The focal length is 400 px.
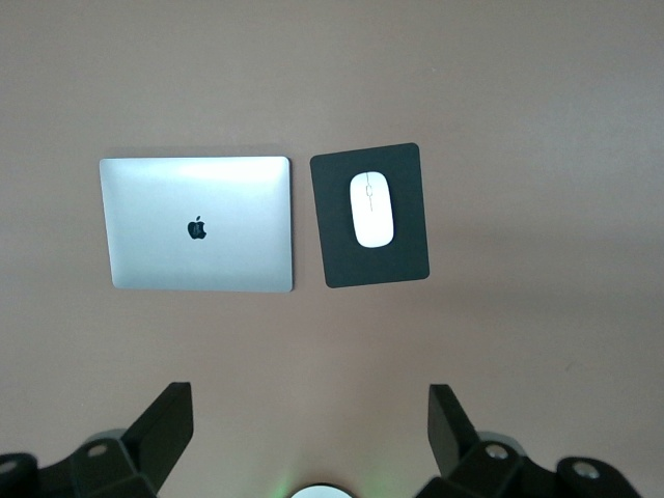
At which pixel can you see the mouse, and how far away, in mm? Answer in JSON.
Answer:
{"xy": [371, 208], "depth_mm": 597}

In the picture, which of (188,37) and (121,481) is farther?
(188,37)

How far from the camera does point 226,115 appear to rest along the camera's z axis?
608 millimetres

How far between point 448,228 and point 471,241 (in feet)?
0.13

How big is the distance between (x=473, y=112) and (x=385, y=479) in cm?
63.1

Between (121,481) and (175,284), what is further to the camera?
(175,284)

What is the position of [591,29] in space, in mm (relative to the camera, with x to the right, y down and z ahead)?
(352, -308, 548)

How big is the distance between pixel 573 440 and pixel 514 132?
1.692ft

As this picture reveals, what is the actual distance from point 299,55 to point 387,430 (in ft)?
2.03

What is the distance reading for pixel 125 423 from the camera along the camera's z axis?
2.389 feet

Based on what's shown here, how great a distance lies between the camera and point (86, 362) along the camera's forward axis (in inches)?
27.92

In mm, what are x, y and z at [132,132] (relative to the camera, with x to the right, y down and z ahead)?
(-317, -189, 624)

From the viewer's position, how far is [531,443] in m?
0.67

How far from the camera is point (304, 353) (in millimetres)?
673

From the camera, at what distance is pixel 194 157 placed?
24.55 inches

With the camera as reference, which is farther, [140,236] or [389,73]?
[140,236]

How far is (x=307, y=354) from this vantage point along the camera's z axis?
2.209 feet

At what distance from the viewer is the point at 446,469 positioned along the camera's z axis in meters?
0.13
